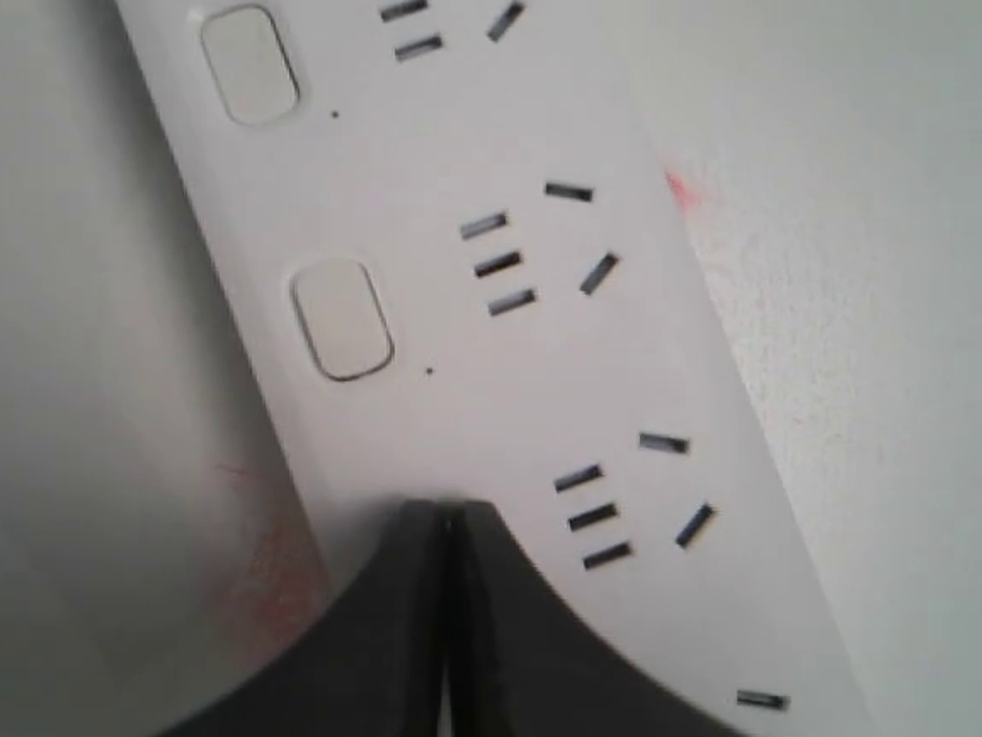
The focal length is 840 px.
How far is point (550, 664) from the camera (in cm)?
7.5
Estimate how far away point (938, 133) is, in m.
0.162
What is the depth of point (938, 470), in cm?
16.1
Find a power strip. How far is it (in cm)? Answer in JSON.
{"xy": [462, 279], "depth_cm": 12.9}
